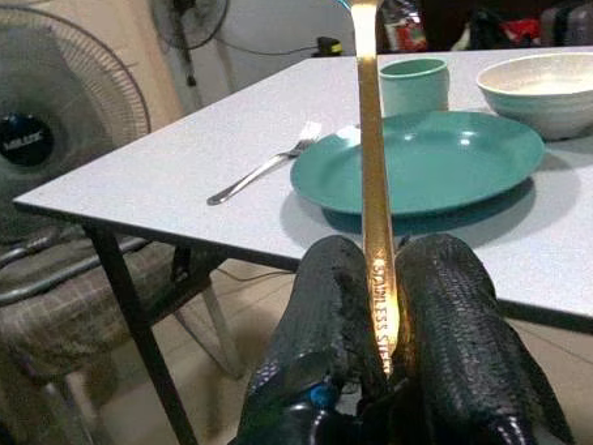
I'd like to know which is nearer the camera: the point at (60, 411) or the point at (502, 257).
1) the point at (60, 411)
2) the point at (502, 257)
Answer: 2) the point at (502, 257)
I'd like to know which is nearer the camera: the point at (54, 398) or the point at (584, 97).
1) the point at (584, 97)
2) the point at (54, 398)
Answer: 1) the point at (584, 97)
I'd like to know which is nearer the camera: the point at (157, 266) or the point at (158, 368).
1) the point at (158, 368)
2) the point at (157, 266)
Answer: 1) the point at (158, 368)
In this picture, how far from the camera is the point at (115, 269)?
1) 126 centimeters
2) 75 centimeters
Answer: 2) 75 centimeters
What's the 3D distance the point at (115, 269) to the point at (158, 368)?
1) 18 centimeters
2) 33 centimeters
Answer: 1) 18 centimeters
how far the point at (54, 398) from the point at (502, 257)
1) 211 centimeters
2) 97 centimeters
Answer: 2) 97 centimeters
